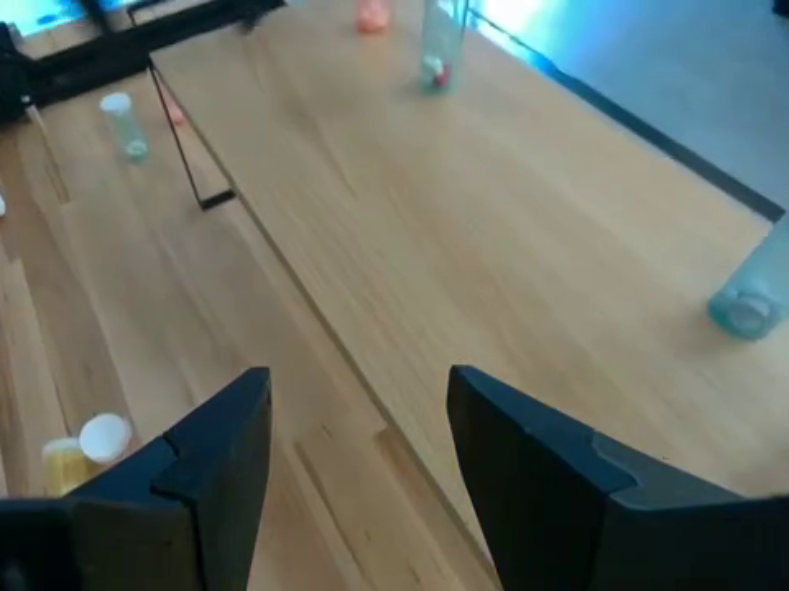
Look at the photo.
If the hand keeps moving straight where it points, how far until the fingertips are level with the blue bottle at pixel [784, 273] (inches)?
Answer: 3.1
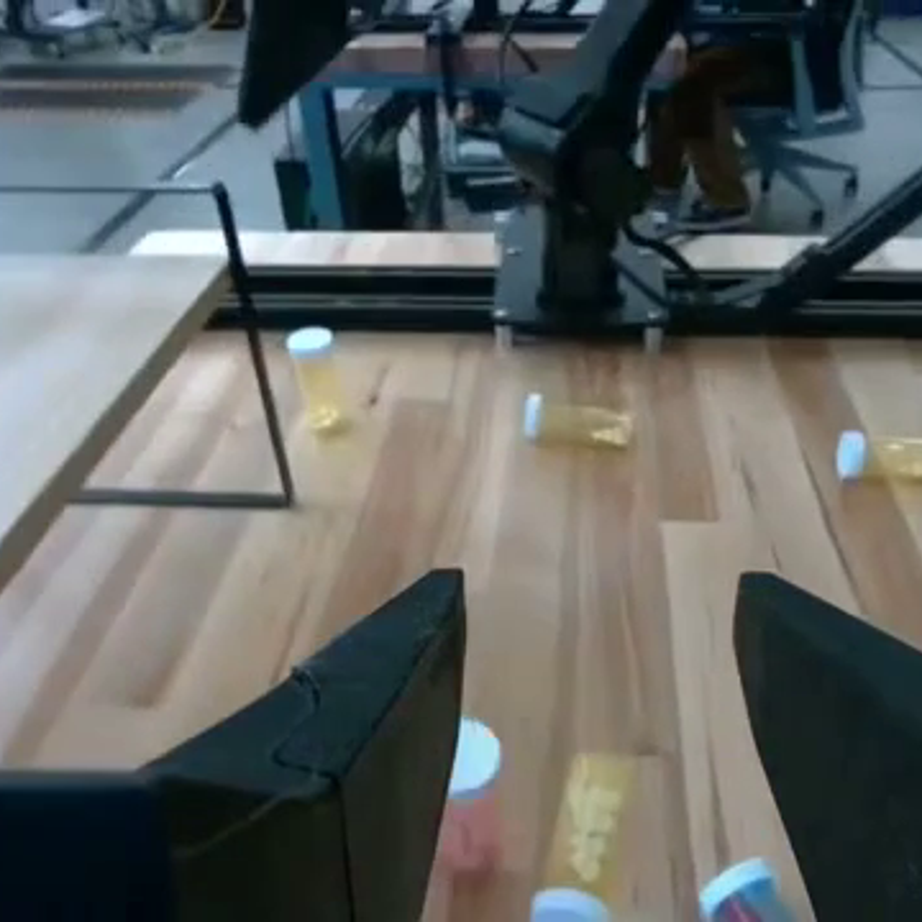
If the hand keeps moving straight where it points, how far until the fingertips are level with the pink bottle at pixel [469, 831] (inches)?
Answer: 5.2
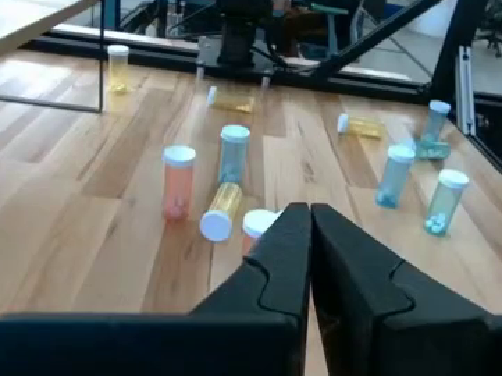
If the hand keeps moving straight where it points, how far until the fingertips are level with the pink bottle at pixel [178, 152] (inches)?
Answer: 9.9
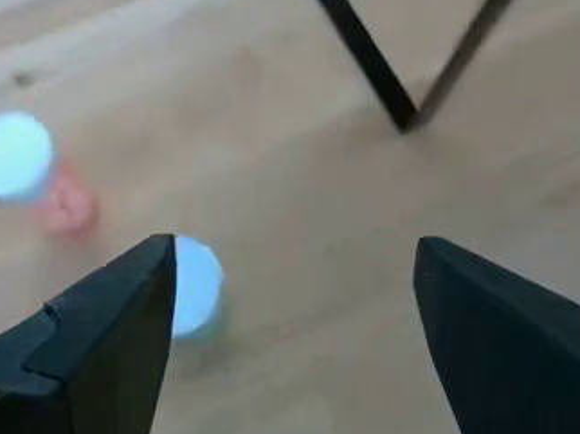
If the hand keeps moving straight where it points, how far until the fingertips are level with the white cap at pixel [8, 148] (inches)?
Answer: 2.4
